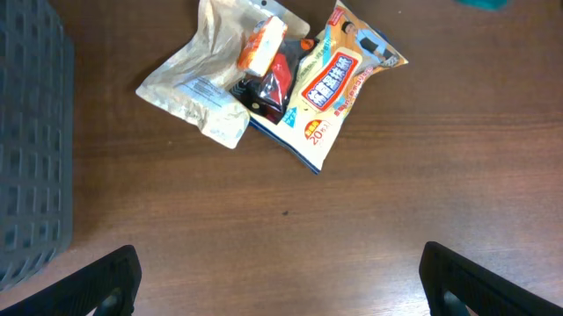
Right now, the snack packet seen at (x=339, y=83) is thirty-three centimetres from the gripper tips.
